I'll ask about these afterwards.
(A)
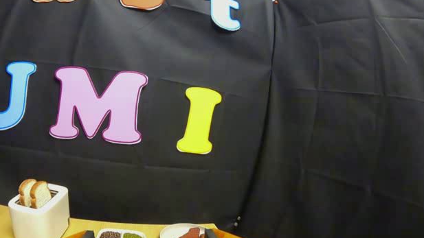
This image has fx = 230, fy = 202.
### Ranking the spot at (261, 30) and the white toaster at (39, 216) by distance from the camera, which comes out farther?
spot at (261, 30)

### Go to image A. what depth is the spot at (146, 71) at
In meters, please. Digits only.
0.83

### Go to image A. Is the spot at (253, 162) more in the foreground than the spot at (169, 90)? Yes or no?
No.

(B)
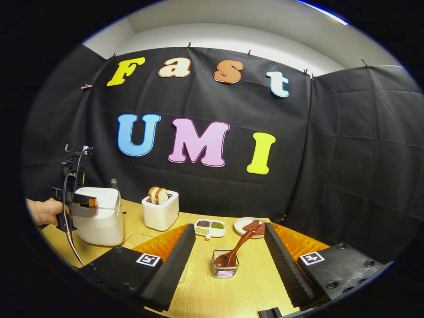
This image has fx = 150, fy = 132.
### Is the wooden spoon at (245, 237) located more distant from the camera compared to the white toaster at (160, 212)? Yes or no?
No.

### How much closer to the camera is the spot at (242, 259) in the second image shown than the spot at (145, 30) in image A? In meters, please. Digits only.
0.43

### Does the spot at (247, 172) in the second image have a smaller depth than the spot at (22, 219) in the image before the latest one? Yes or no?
No.

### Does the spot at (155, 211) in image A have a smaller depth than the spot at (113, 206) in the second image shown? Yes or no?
No.

